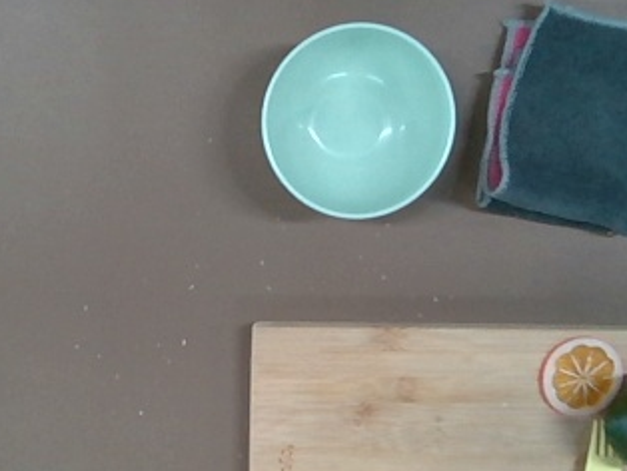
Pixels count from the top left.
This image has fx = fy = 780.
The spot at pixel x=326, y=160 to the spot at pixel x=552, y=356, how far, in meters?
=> 0.211 m
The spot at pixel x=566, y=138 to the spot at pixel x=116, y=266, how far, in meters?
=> 0.317 m
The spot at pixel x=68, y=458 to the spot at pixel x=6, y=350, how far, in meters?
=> 0.093 m
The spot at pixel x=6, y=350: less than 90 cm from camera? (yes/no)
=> Yes
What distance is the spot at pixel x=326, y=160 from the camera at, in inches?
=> 20.7 in
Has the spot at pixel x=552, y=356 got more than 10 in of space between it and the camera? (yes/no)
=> Yes
